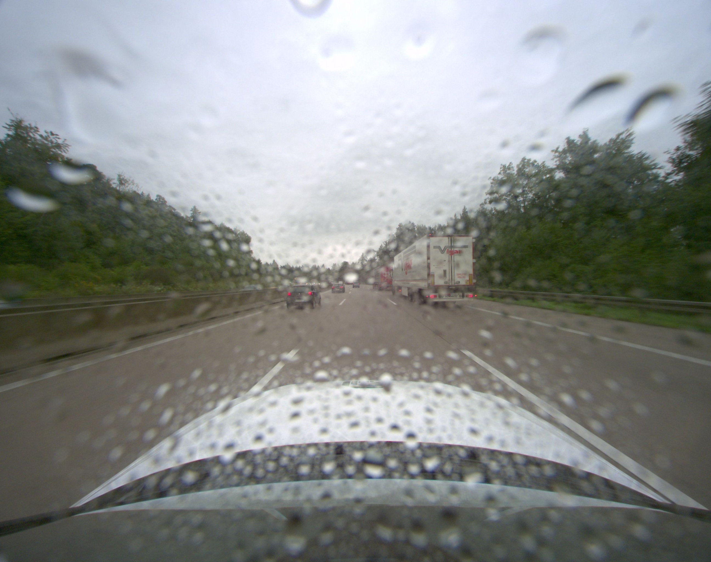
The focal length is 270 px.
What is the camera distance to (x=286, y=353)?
5.72 metres

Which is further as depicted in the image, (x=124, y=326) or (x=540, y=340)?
(x=124, y=326)

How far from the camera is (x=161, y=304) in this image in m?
8.87

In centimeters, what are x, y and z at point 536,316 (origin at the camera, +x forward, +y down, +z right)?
(1037, 144, 688)

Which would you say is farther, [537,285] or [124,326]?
[537,285]

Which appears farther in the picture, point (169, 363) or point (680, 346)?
point (680, 346)

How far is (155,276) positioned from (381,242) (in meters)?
33.2

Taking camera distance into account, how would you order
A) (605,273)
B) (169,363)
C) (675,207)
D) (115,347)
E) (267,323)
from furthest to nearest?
(675,207)
(605,273)
(267,323)
(115,347)
(169,363)

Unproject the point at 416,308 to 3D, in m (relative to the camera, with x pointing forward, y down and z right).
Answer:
(13.65, 1.49, 2.88)

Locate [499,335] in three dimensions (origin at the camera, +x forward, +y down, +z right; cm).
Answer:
(718, 149, 375)

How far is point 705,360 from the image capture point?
4.74m

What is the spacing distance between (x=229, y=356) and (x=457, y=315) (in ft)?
30.0

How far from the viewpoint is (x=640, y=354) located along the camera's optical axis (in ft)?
17.3

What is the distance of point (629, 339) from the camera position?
6456 millimetres

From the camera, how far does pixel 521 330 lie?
783 cm

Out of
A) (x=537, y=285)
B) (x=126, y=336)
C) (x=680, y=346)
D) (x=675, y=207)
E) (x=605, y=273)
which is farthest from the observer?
(x=675, y=207)

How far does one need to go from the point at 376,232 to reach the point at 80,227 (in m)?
60.1

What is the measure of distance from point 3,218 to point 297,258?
147 feet

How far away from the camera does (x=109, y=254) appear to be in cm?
5105

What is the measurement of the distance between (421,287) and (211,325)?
1090 cm

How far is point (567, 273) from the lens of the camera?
17.2 m

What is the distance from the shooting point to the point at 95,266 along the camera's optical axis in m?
41.2

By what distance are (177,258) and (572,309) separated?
243 ft
